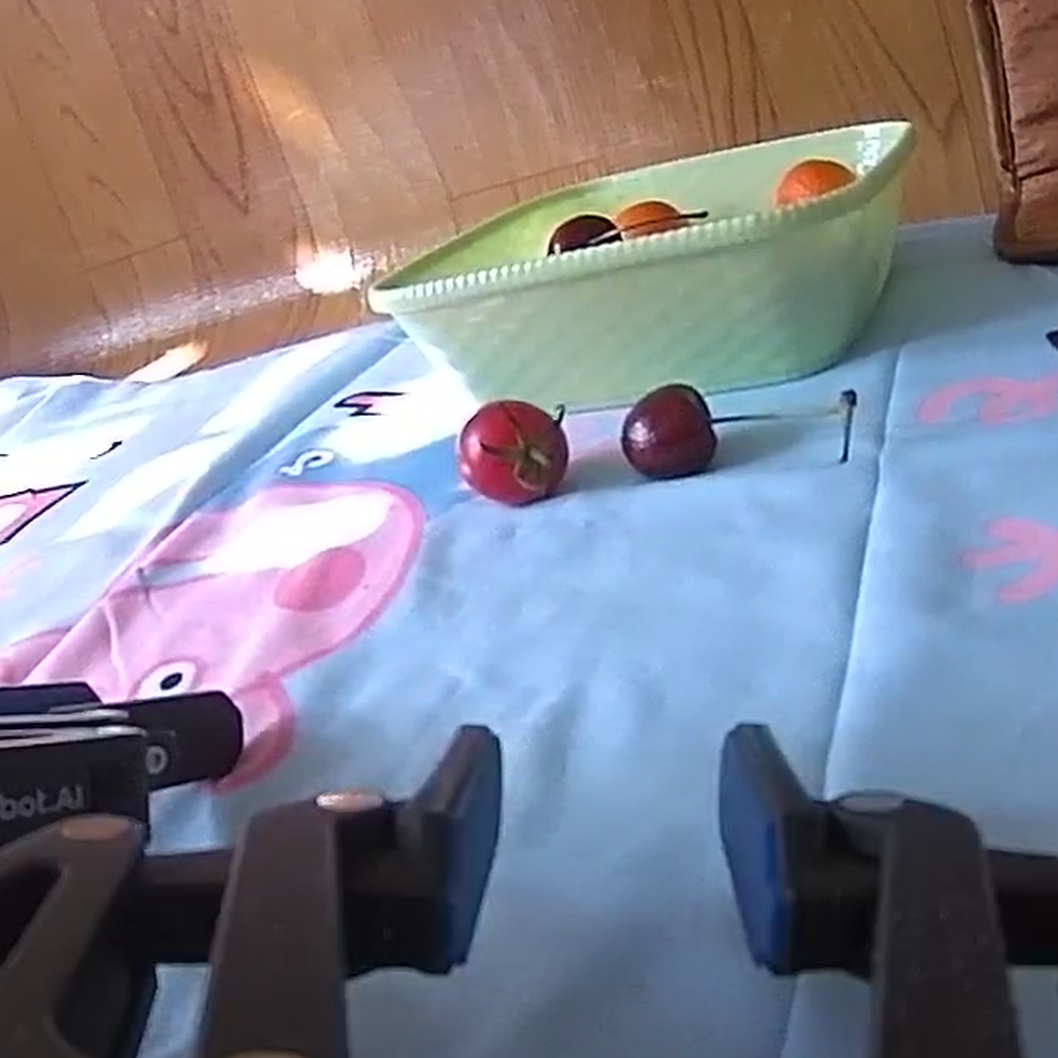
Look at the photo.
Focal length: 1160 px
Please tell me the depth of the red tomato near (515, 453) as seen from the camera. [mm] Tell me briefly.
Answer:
The depth of the red tomato near (515, 453) is 305 millimetres.
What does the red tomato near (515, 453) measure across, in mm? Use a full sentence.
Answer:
The physical width of the red tomato near (515, 453) comes out to 30 millimetres.
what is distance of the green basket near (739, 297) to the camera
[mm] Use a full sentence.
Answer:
Seen from the camera, the green basket near (739, 297) lies at a depth of 331 millimetres.
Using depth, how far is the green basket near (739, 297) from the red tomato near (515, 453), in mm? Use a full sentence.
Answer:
Measured point to point, the green basket near (739, 297) and the red tomato near (515, 453) are 81 millimetres apart.
